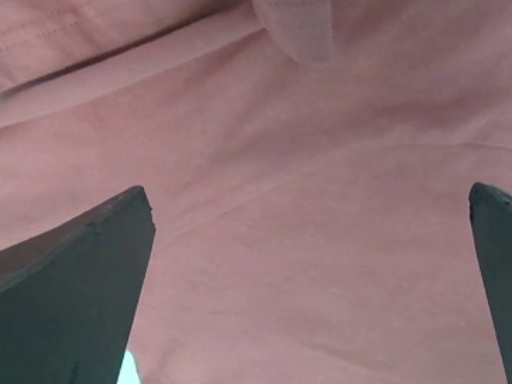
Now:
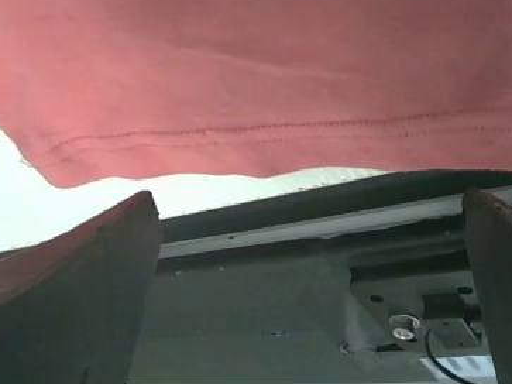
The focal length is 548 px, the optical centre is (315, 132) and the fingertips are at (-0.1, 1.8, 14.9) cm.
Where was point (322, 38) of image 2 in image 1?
[398, 359]
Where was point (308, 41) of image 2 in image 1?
[389, 359]
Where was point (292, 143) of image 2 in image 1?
out of view
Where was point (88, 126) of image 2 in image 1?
[208, 380]
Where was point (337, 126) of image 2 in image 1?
out of view
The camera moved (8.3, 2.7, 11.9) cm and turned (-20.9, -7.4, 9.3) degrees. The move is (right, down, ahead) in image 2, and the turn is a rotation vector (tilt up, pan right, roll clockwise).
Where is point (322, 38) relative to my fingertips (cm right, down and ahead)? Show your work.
Match in image 1: (398, 359)
Lens distortion: small
Without the rotation = (398, 359) rotated by (20.9, 7.4, -9.3) degrees = (482, 130)
Shift in x = 482 - 322 = 160 px
Pixels from centre = 482 - 315 = 167 px
Depth = (focal length * move right - pixels from centre * move ahead) / shift = (548 * 8.3 - 167 * 11.9) / 160 = (4548.4 - 1987.3) / 160 = 2561.1 / 160 = 16.0 cm
Right of the camera = (x - centre x) * depth / focal length = (322 - 315) * 16.0 / 548 = 0.2 cm
Down from the camera = (y - centre y) * depth / focal length = (38 - 132) * 16.0 / 548 = -2.7 cm
From the fingertips = (right, down, depth) - fingertips = (0.2, -2.7, 16.0) - (-0.1, 1.8, 14.9) = (0.3, -4.5, 1.1) cm
Between the fingers? no
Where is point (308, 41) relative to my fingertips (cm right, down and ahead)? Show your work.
Match in image 1: (389, 359)
Lens distortion: small
Without the rotation = (389, 359) rotated by (20.9, 7.4, -9.3) degrees = (474, 132)
Shift in x = 474 - 308 = 166 px
Pixels from centre = 474 - 315 = 159 px
Depth = (focal length * move right - pixels from centre * move ahead) / shift = (548 * 8.3 - 159 * 11.9) / 166 = (4548.4 - 1892.1) / 166 = 2656.3 / 166 = 16.0 cm
Right of the camera = (x - centre x) * depth / focal length = (308 - 315) * 16.0 / 548 = -0.2 cm
Down from the camera = (y - centre y) * depth / focal length = (41 - 132) * 16.0 / 548 = -2.7 cm
From the fingertips = (right, down, depth) - fingertips = (-0.2, -2.7, 16.0) - (-0.1, 1.8, 14.9) = (-0.1, -4.5, 1.1) cm
Between the fingers? no
